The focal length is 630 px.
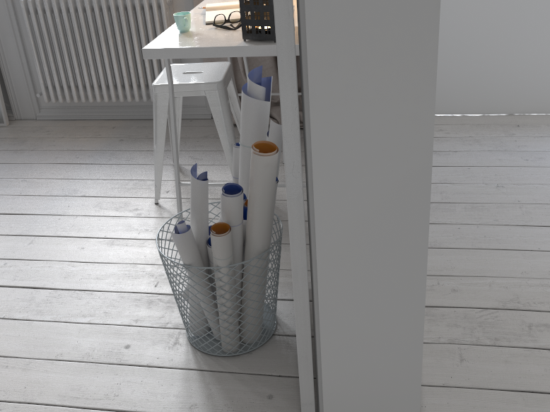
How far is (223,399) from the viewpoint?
174 centimetres

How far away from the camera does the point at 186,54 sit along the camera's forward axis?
2086mm

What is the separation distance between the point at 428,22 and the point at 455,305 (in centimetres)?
121

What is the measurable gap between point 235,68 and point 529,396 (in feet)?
7.56

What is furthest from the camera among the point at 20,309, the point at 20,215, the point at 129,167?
the point at 129,167

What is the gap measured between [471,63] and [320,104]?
2431 mm

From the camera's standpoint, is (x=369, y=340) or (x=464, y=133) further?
(x=464, y=133)

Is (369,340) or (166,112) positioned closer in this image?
(369,340)

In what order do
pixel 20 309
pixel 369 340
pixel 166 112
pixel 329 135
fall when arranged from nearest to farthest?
pixel 329 135
pixel 369 340
pixel 20 309
pixel 166 112

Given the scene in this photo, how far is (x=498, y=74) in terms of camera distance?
130 inches

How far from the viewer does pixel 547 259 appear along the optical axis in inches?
87.2

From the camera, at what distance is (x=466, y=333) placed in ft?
6.27

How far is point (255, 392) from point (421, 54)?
1082mm

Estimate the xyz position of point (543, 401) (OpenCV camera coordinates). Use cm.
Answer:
(70, 51, 166)

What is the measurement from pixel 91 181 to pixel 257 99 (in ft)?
5.03

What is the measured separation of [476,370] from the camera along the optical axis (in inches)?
69.8

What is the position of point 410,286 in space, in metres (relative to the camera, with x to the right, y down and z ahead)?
(0.28, 0.17, 1.31)

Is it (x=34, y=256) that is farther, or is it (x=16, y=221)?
(x=16, y=221)

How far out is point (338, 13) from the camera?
1.06m

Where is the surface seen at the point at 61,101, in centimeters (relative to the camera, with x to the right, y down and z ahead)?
(-125, -61, 366)

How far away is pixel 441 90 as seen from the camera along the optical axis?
3.40 m

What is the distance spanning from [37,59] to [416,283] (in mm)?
2965

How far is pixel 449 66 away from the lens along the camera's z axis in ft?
10.9
